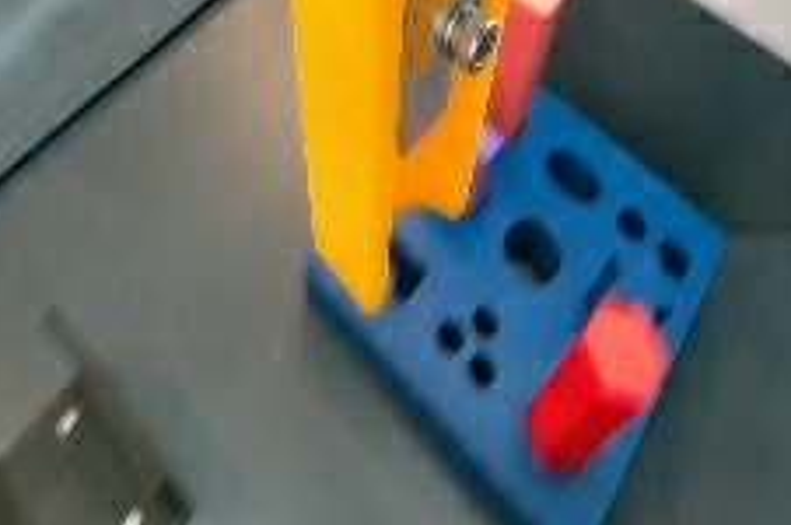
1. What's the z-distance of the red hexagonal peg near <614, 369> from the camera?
The red hexagonal peg near <614, 369> appears at a camera distance of 10.3 in.
